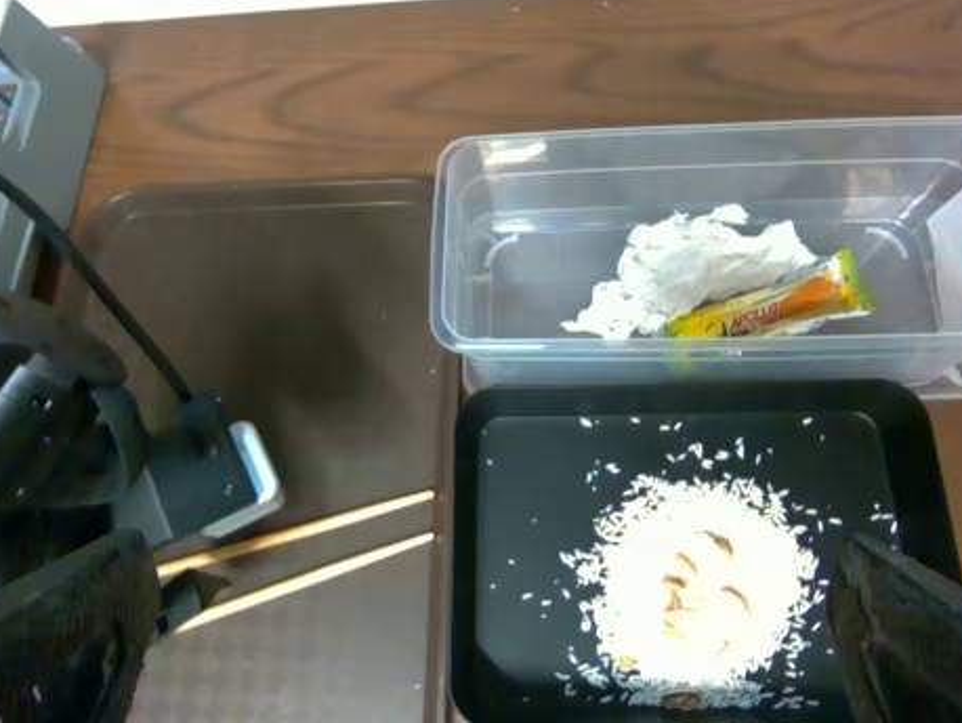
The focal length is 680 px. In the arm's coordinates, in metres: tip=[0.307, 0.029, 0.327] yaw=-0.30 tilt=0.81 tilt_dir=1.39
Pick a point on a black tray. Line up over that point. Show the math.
Black tray: pixel (511, 450)
Spot straight below the gripper: (554, 605)
Error right in the picture ≈ -0.024 m
Error up in the picture ≈ 0.092 m
Picture right, in the arm's axes = (cos(yaw), sin(yaw)) = (cos(-0.30), sin(-0.30)) = (0.955, -0.296)
Picture up, in the arm's axes = (-sin(yaw), cos(yaw)) = (0.296, 0.955)
Move = error right × picture right + error up × picture up = -0.024 × (0.955, -0.296) + 0.092 × (0.296, 0.955) = (0.004, 0.095) m
Target = tip + move = (0.307, 0.029) + (0.004, 0.095) = (0.311, 0.124) m
Distance to move = √(0.004² + 0.095²) = 0.095 m
Lined up before moving (within 0.02 m)? 0.095 ≥ 0.02, so no
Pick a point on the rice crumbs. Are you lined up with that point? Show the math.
Rice crumbs: pixel (700, 566)
Spot straight below the gripper: (554, 605)
Error right in the picture ≈ 0.086 m
Error up in the picture ≈ 0.021 m
Picture right, in the arm's axes = (cos(yaw), sin(yaw)) = (cos(-0.30), sin(-0.30)) = (0.955, -0.296)
Picture up, in the arm's axes = (-sin(yaw), cos(yaw)) = (0.296, 0.955)
Move = error right × picture right + error up × picture up = 0.086 × (0.955, -0.296) + 0.021 × (0.296, 0.955) = (0.088, -0.005) m
Target = tip + move = (0.307, 0.029) + (0.088, -0.005) = (0.395, 0.024) m
Distance to move = √(0.088² + (-0.005)²) = 0.088 m
Lined up (within 0.02 m)? 0.088 ≥ 0.02, so no
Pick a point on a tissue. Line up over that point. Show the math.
Tissue: pixel (689, 272)
Spot straight below the gripper: (554, 605)
Error right in the picture ≈ 0.094 m
Error up in the picture ≈ 0.200 m
Picture right, in the arm's axes = (cos(yaw), sin(yaw)) = (cos(-0.30), sin(-0.30)) = (0.955, -0.296)
Picture up, in the arm's axes = (-sin(yaw), cos(yaw)) = (0.296, 0.955)
Move = error right × picture right + error up × picture up = 0.094 × (0.955, -0.296) + 0.200 × (0.296, 0.955) = (0.149, 0.163) m
Target = tip + move = (0.307, 0.029) + (0.149, 0.163) = (0.456, 0.192) m
Distance to move = √(0.149² + 0.163²) = 0.221 m
Lined up before moving (within 0.02 m)? 0.221 ≥ 0.02, so no
